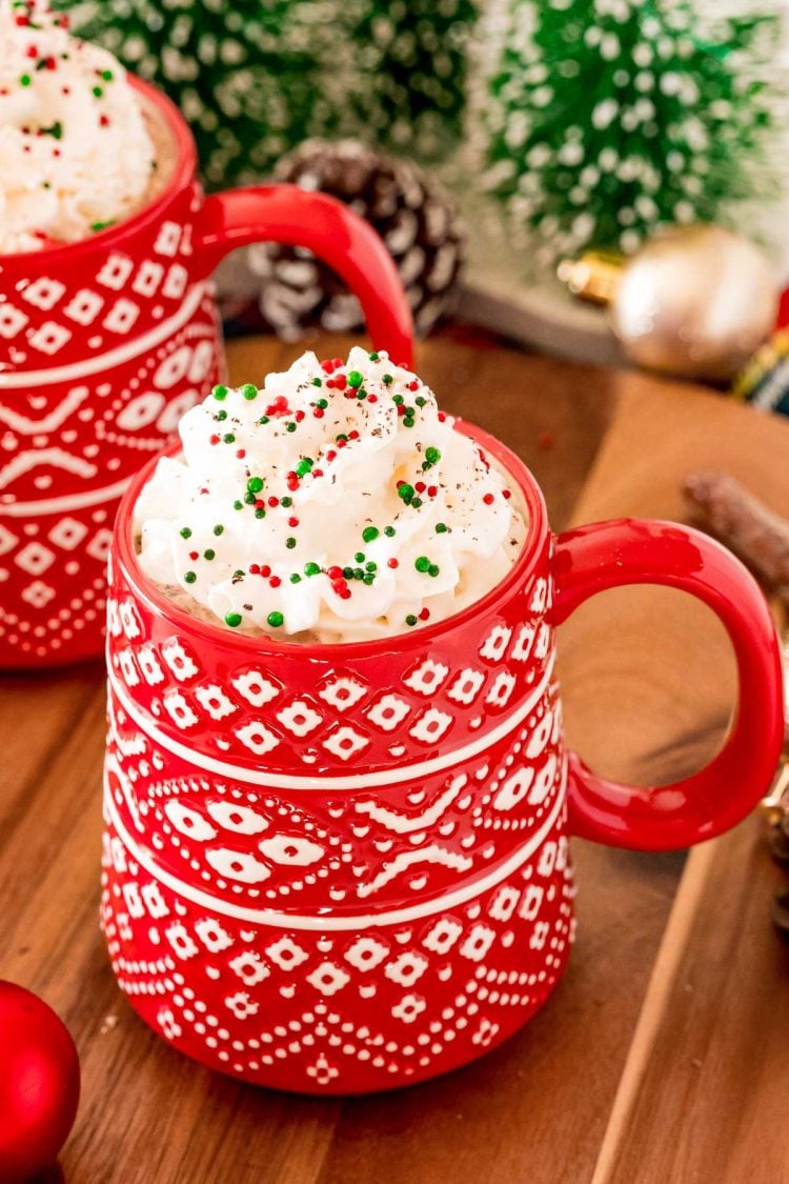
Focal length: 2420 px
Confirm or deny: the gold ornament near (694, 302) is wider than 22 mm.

yes

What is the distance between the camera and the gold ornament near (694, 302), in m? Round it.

Looks like 0.72 m.

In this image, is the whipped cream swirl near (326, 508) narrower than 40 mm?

no

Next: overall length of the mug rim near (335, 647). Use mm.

Looks like 77 mm.

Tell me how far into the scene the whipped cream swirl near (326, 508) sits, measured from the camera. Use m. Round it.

Roughly 0.45 m from the viewpoint.

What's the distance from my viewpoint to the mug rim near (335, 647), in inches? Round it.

17 in, roughly.

